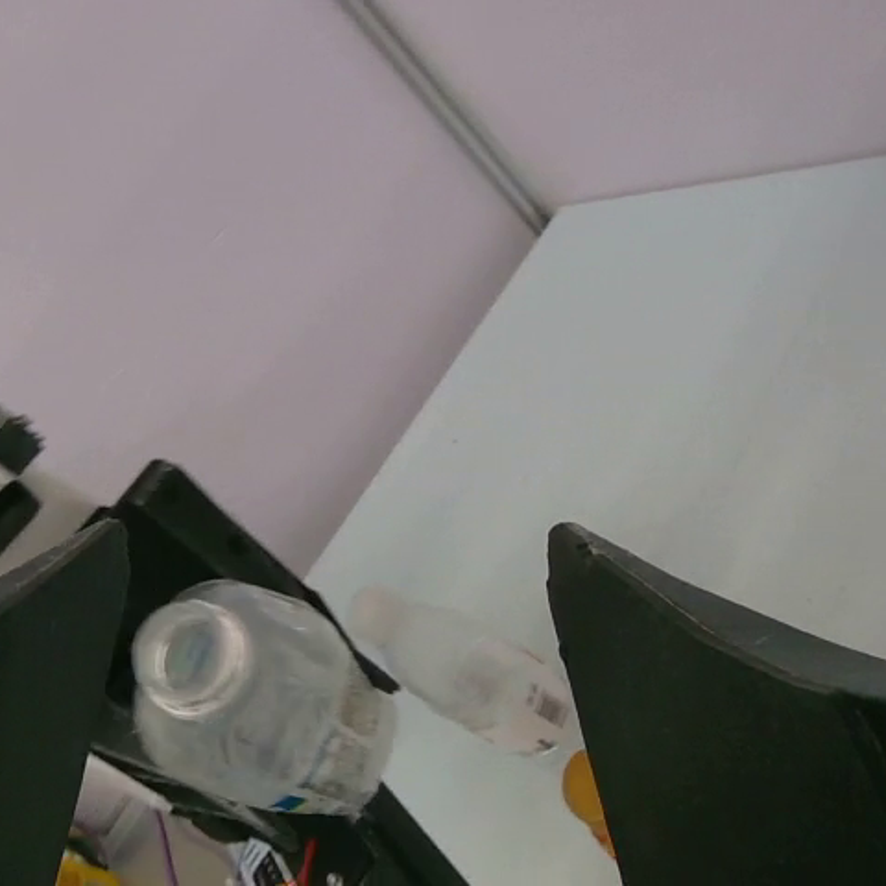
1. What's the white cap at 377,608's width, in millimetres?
Close to 32 millimetres.
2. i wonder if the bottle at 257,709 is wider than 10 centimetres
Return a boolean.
false
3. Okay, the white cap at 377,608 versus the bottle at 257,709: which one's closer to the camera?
The bottle.
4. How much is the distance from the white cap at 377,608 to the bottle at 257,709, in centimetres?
Roughly 22.9 centimetres in a straight line.
